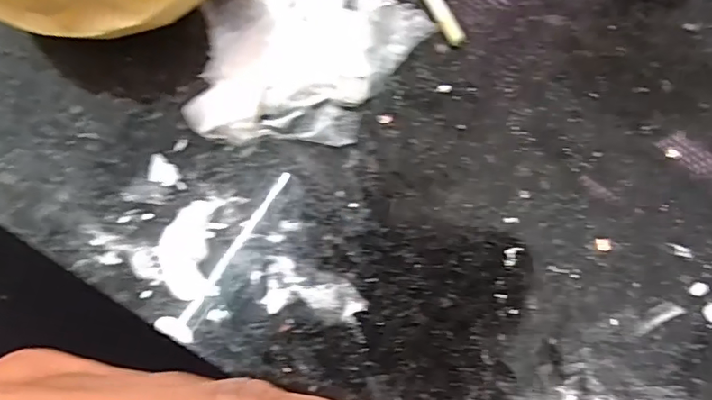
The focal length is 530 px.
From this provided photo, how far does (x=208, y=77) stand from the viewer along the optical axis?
118mm

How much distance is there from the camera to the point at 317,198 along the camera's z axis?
116 mm

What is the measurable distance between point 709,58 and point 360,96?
85 millimetres

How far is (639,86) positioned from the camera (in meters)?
0.12

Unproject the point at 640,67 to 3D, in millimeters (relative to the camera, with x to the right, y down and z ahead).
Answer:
(68, -32, 122)

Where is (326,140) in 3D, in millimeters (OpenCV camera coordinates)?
(-6, -13, 118)

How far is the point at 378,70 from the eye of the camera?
0.12 m

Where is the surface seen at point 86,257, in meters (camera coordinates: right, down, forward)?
(-0.056, 0.012, 0.114)

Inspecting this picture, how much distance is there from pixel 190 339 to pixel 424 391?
0.05 m

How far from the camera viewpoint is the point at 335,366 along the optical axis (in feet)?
0.37

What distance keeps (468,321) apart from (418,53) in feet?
0.20

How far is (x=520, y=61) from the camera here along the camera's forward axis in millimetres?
122

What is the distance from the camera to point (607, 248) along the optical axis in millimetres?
115

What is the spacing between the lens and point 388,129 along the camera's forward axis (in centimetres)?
11.9

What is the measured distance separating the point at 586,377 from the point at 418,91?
2.91 inches

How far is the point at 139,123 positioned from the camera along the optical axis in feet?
0.39

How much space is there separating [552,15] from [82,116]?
10.9cm

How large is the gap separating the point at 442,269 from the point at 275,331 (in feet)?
0.13
